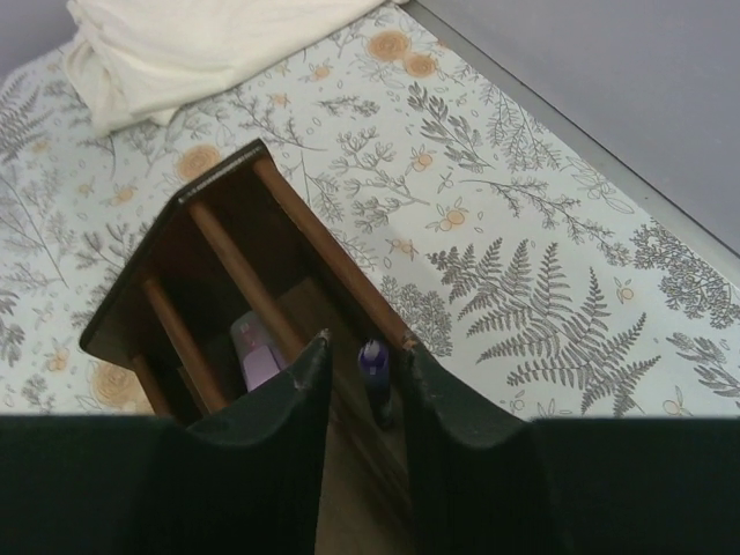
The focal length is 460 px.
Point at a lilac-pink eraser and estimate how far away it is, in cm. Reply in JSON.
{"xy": [260, 367], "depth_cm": 20.4}
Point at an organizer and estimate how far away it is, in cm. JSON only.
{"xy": [199, 272], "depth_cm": 23.1}
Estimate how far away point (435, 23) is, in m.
0.440
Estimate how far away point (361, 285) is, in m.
0.173
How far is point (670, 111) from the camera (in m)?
0.304
